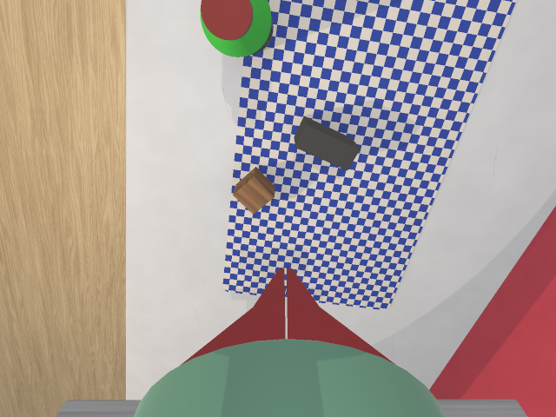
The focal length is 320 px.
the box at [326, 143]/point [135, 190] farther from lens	point [135, 190]
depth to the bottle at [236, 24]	19 cm
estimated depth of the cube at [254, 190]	37 cm
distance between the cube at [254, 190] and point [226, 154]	6 cm
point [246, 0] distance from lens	18 cm
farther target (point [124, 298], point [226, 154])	point [124, 298]
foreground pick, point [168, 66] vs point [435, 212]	point [168, 66]
